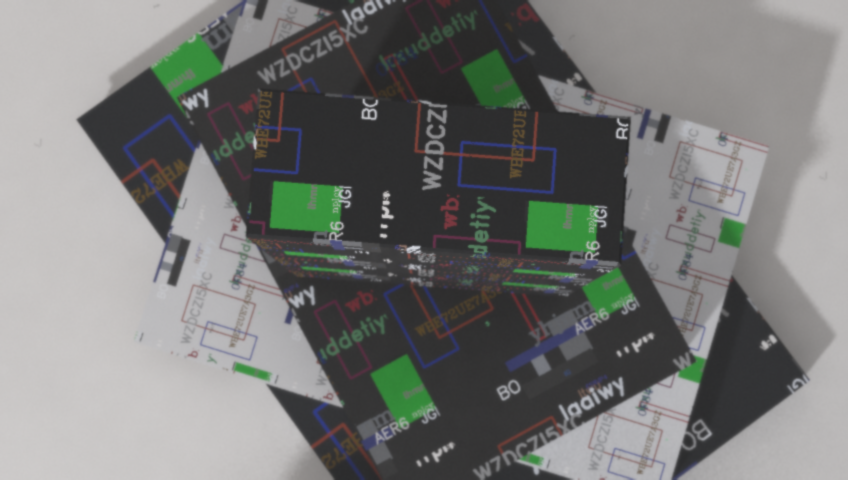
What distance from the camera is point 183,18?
25.90 inches

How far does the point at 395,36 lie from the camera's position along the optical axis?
591 millimetres

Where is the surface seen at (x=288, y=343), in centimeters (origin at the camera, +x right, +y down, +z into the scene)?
(-5.0, 3.8, 60.9)

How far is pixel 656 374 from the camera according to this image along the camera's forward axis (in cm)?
58.1

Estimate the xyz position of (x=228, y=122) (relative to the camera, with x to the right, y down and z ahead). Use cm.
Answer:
(-7.0, -4.2, 58.8)

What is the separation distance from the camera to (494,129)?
0.418m

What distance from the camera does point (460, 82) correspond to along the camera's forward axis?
23.21 inches

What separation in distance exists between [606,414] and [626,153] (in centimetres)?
20.8

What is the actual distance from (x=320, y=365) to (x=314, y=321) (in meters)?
0.016

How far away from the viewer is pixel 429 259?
1.466 feet

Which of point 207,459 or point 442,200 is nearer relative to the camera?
point 442,200

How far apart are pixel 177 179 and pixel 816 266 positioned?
252 millimetres

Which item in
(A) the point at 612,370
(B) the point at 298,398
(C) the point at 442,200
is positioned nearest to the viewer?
(C) the point at 442,200

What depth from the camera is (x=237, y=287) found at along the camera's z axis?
2.003 feet

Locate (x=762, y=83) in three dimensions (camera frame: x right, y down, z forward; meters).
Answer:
(0.134, -0.062, 0.656)

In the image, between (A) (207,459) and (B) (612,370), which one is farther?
(A) (207,459)

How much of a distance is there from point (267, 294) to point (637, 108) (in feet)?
0.505

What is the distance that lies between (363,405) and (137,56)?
0.178 meters

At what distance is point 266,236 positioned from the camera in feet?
1.365

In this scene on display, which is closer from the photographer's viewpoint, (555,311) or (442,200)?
(442,200)

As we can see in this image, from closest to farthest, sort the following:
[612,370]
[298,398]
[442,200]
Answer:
[442,200] < [612,370] < [298,398]

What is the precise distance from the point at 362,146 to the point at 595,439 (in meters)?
0.226

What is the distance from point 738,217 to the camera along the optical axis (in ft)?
2.011
